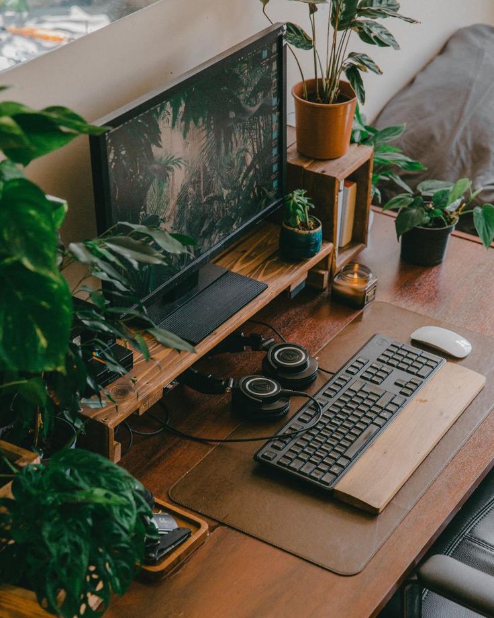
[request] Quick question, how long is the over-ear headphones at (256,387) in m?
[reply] around 0.24 metres
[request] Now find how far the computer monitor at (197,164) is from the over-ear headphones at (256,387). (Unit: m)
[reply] Estimated: 0.39 metres.
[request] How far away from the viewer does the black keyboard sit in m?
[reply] Depth: 2.23 metres.
